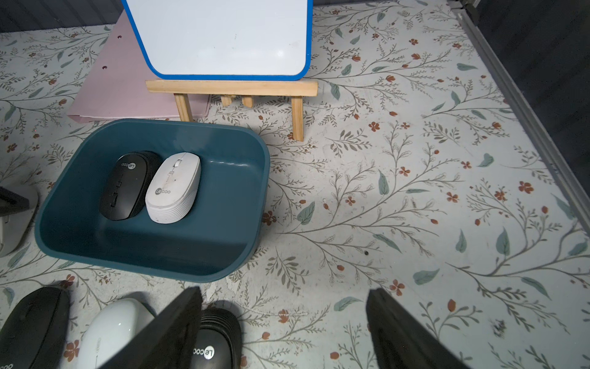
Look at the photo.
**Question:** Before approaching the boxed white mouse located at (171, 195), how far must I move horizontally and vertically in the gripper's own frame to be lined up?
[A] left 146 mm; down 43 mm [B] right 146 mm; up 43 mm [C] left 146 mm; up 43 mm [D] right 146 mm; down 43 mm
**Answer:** [A] left 146 mm; down 43 mm

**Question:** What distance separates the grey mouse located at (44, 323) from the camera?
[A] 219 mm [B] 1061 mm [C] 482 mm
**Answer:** [A] 219 mm

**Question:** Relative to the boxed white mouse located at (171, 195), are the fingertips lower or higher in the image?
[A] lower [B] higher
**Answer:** [A] lower

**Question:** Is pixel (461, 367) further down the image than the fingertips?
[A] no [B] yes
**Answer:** [B] yes

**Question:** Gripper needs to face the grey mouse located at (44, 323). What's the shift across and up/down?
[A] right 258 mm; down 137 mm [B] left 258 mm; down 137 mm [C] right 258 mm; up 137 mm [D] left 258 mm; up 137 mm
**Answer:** [B] left 258 mm; down 137 mm

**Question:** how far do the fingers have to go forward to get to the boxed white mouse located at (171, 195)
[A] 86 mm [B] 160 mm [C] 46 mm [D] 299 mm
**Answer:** [B] 160 mm

